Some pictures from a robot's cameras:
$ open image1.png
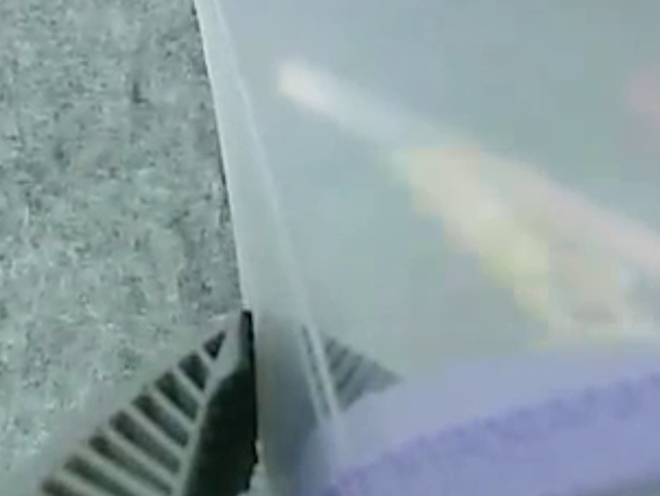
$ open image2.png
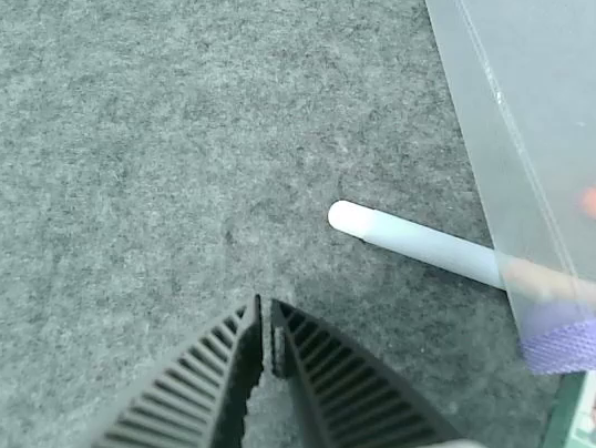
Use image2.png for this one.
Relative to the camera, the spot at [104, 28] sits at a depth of 0.234 m.
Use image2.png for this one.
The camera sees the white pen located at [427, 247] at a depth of 0.176 m.
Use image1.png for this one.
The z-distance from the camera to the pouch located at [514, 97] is 0.191 m.
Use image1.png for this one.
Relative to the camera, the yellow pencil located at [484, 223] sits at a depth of 0.191 m.
